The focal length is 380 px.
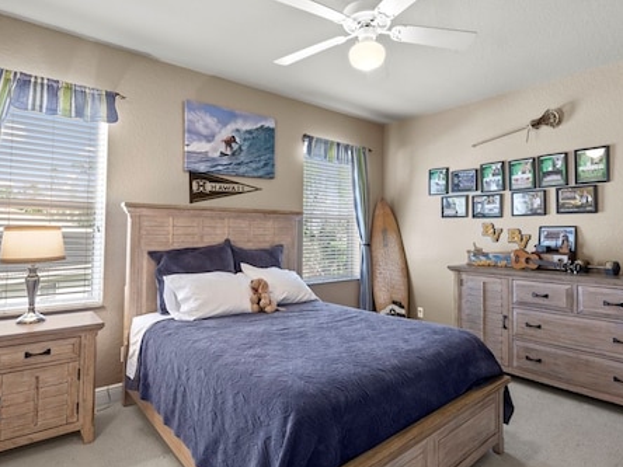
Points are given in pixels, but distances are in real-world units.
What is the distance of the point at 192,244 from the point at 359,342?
71.4 inches

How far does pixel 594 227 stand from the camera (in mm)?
3149

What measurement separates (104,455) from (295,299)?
1557 mm

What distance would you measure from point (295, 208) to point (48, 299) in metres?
2.25

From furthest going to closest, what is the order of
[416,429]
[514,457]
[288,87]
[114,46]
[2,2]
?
[288,87] → [114,46] → [2,2] → [514,457] → [416,429]

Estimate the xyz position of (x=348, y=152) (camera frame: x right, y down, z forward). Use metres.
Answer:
(0.44, -0.93, 4.48)

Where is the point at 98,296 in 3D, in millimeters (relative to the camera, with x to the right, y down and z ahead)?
(-1568, 476, 2883)

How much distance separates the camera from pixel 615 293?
2603 millimetres

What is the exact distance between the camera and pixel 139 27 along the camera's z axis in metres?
2.70

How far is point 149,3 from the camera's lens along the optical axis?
2.43m

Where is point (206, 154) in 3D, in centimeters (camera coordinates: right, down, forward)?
(-89, -67, 340)

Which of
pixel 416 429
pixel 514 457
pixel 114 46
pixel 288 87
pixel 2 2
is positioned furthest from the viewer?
pixel 288 87

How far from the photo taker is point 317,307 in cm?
294

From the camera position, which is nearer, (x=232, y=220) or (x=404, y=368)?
(x=404, y=368)

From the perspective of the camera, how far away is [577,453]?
2.11m

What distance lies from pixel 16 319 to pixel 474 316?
3.52 metres

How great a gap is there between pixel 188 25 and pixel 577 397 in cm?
394

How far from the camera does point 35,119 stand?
2.70 m

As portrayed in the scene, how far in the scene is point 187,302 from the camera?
2586 millimetres

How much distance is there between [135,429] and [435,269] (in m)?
3.25

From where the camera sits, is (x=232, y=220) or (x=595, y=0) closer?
(x=595, y=0)

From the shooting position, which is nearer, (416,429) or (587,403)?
(416,429)

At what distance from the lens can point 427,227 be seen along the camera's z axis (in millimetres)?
4398
